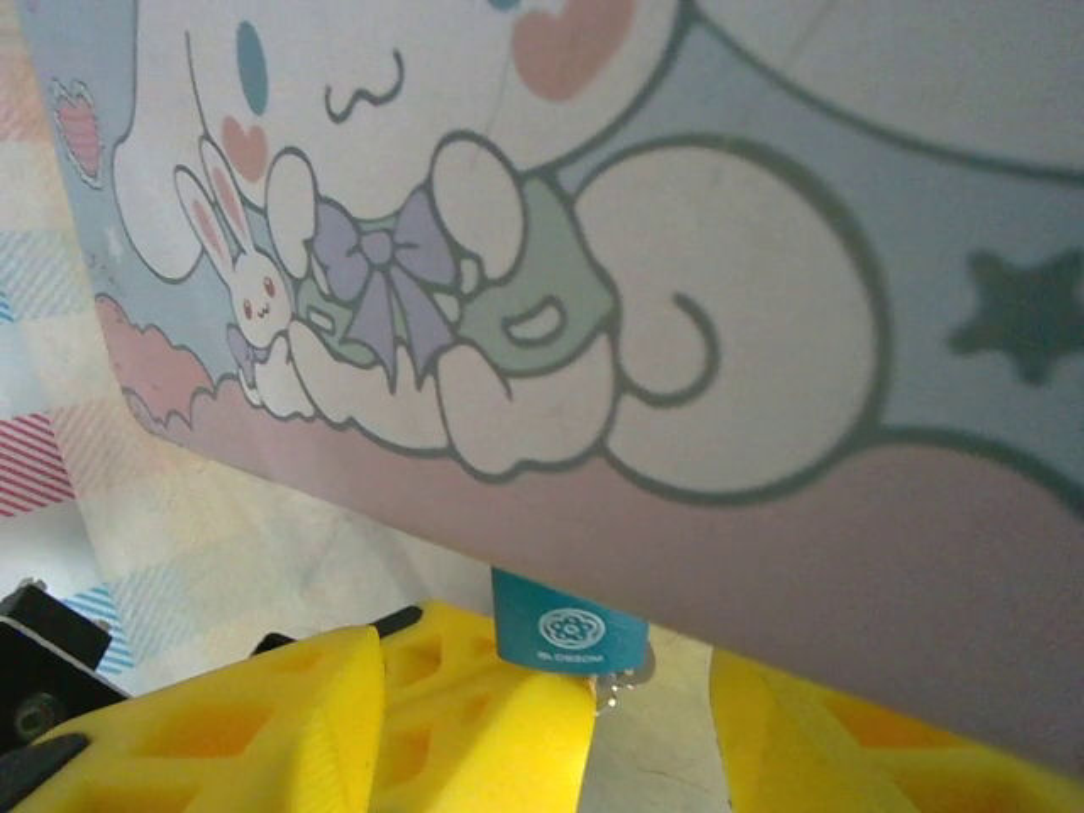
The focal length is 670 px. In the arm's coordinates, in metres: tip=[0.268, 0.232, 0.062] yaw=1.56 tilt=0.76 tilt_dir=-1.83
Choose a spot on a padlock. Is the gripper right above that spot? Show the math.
Padlock: at (569, 622)
Where the gripper would land: (725, 531)
Gap right in the picture ≈ -0.003 m
Gap up in the picture ≈ -0.001 m
Picture right, in the arm's axes = (cos(yaw), sin(yaw)) = (cos(1.56), sin(1.56)) = (0.011, 1.000)
Picture up, in the arm's axes = (-sin(yaw), cos(yaw)) = (-1.000, 0.011)
Move = gap right · picture right + gap up · picture up = -0.003 · (0.011, 1.000) + (-0.001) · (-1.000, 0.011) = (0.001, -0.003) m
Goal = tip + move = (0.268, 0.232) + (0.001, -0.003) = (0.269, 0.229) m
Distance to move = √(0.001² + (-0.003)²) = 0.003 m
Lined up (within 0.02 m)? 0.003 < 0.02, so yes
